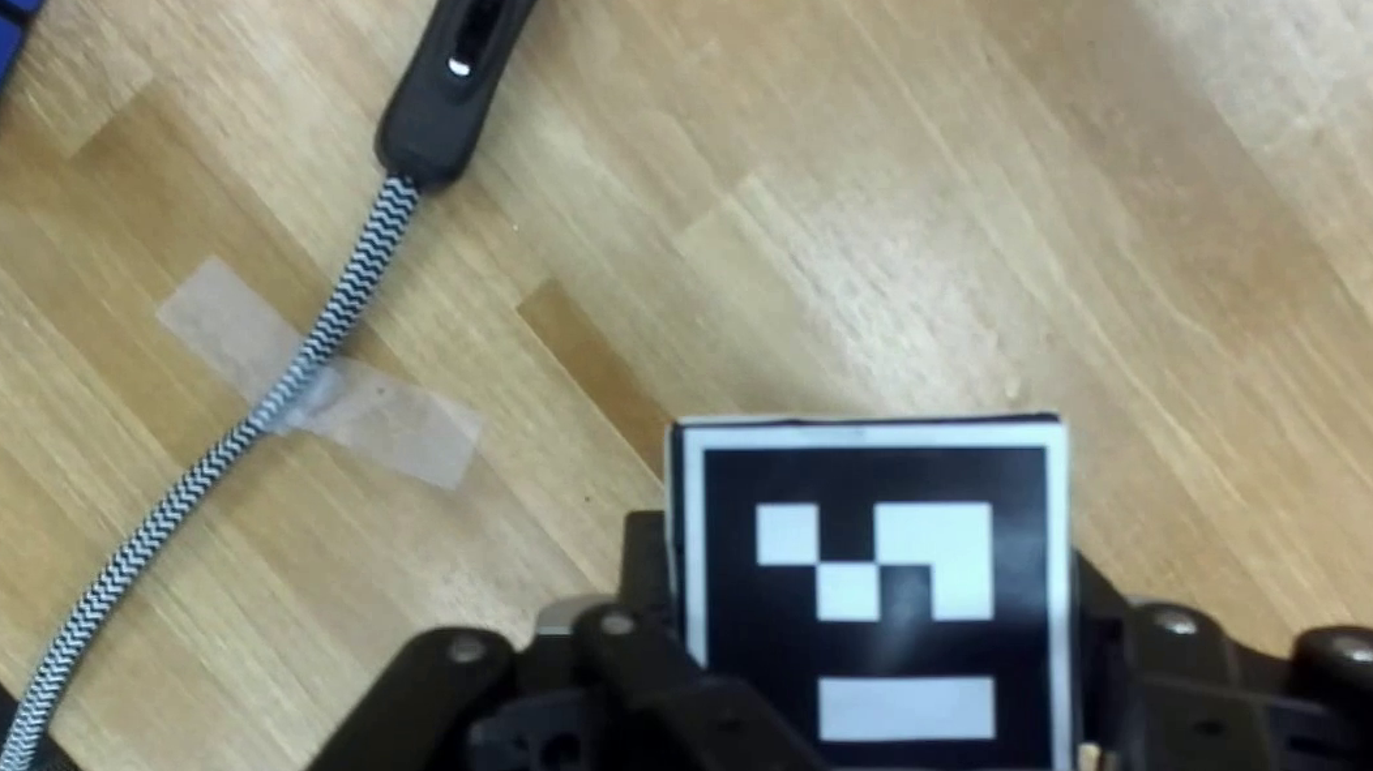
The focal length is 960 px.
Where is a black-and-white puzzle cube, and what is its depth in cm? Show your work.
Pixel: (869, 534)
Endpoints: (679, 597), (1070, 594)
Apparent size = √((1070 − 679)² + (597 − 594)²) = 391 px
Actual size ≈ 5.4 cm
Distance from the camera = focal length × actual size ÷ apparent size = 960 × 5.4 ÷ 391 = 13.3 cm
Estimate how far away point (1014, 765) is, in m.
0.132
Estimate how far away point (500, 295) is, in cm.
20.1
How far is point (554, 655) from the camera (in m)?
0.124
